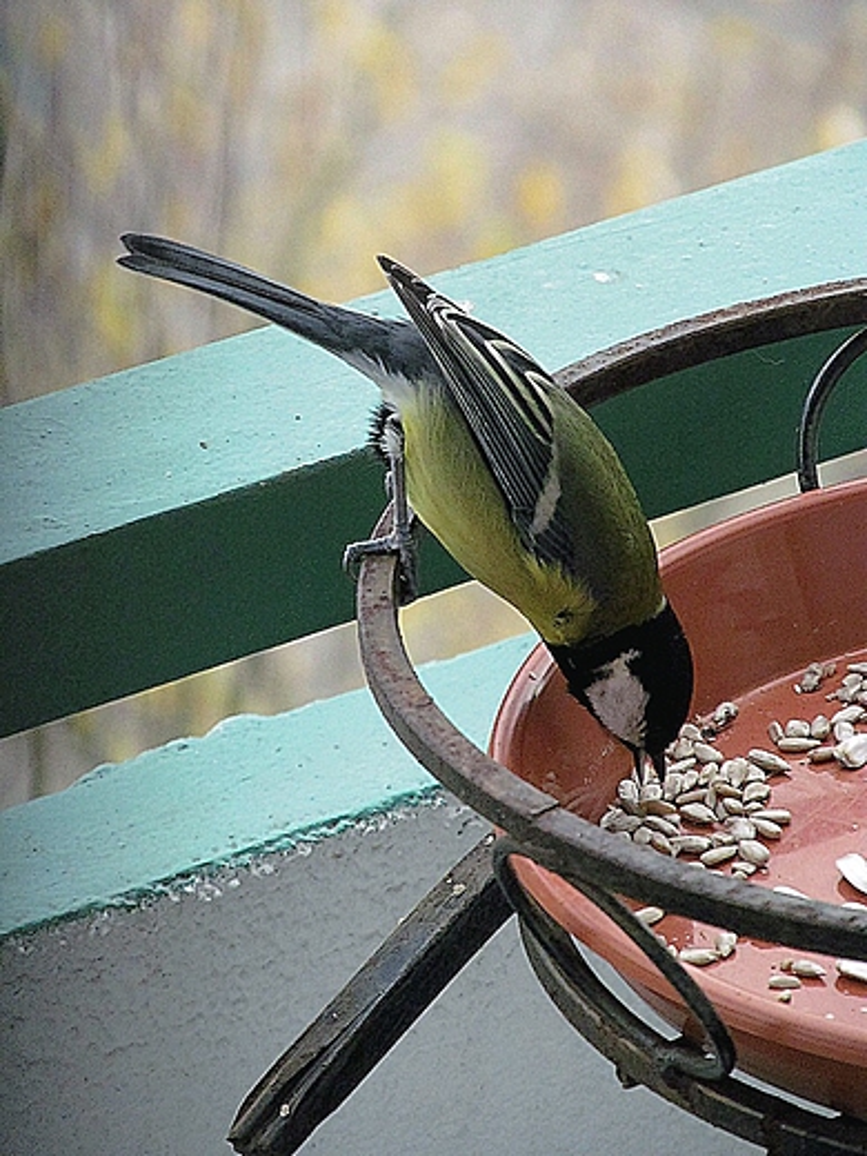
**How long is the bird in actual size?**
It measures roughly 12.9 cm.

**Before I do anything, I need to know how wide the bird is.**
Best guess: 4.2 cm.

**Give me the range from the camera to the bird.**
Its depth is about 49.8 cm.

